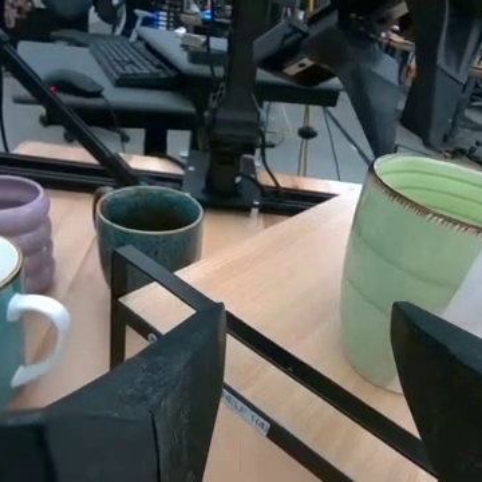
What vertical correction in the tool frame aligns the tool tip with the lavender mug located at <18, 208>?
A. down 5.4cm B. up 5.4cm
A. down 5.4cm

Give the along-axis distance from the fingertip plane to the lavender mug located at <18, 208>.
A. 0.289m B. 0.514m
A. 0.289m

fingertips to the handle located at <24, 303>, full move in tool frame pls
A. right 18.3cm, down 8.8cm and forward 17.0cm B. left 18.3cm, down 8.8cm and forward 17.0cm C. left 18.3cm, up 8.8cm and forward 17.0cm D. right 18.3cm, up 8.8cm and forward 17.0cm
B. left 18.3cm, down 8.8cm and forward 17.0cm

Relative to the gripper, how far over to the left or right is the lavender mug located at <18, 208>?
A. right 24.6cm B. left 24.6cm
B. left 24.6cm

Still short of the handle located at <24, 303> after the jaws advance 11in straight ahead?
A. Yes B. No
B. No

